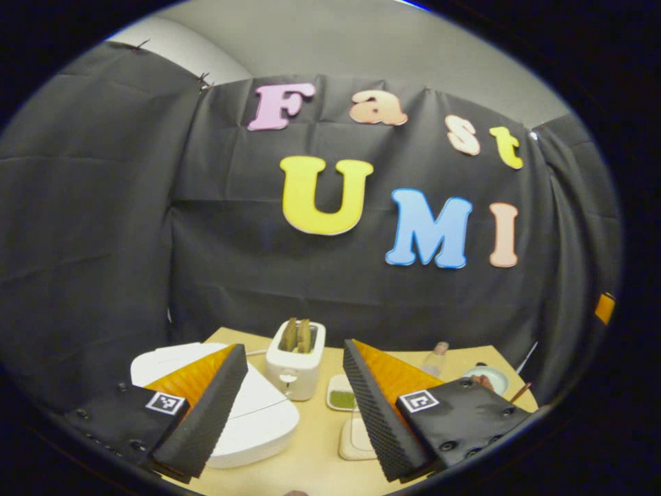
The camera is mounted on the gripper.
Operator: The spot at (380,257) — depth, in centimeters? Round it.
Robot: Somewhere near 85 centimeters.
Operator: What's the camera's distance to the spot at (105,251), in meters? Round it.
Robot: Somewhere near 0.47 meters.
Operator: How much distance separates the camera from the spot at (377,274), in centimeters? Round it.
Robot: I'd estimate 85 centimeters.
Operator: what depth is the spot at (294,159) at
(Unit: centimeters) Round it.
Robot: That's 82 centimeters.
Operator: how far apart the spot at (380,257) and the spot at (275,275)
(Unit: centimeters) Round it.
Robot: 43 centimeters
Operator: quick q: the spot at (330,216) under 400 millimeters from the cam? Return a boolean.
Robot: False
